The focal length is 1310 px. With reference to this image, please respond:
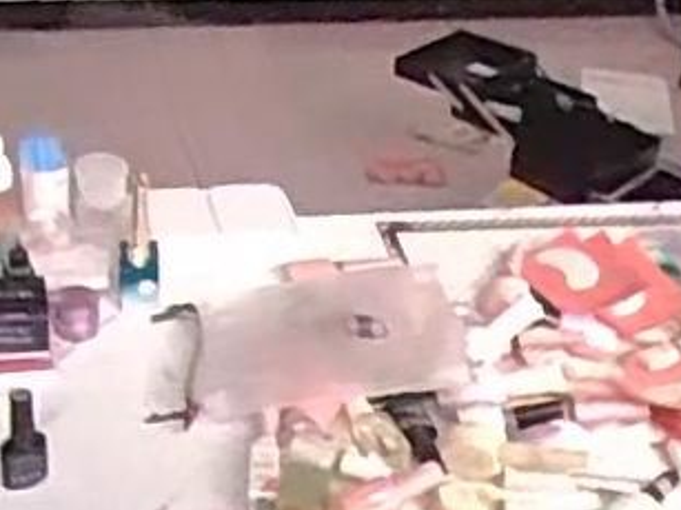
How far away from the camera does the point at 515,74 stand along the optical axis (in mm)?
2086

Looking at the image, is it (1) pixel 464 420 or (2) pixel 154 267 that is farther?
(2) pixel 154 267

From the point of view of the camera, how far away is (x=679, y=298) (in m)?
1.040

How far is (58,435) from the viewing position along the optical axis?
2.830 feet

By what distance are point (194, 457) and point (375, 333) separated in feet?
0.509

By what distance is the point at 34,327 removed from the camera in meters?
0.908

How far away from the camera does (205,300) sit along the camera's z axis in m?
1.018

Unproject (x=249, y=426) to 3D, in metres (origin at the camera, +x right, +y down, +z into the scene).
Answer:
(-0.062, 0.117, 0.886)

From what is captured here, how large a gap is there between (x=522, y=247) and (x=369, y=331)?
22.8 cm

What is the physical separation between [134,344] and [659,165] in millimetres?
1384

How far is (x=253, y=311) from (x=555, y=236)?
0.978 feet

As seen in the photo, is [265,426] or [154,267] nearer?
[265,426]

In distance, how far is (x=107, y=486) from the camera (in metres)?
0.849

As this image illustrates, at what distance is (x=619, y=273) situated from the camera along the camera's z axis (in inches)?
41.91

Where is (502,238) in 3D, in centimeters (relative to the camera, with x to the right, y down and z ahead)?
(14.0, -1.4, 113.2)

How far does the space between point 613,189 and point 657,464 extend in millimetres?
1290

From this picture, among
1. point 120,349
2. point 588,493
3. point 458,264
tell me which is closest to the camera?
point 588,493

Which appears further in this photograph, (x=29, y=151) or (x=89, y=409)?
(x=29, y=151)

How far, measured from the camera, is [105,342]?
3.152 feet

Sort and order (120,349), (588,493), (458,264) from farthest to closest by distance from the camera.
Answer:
(458,264)
(120,349)
(588,493)

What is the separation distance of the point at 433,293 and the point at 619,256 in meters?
0.221

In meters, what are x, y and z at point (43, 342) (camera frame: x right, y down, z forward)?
(-0.209, 0.062, 0.914)

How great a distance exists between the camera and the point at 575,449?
0.883 metres
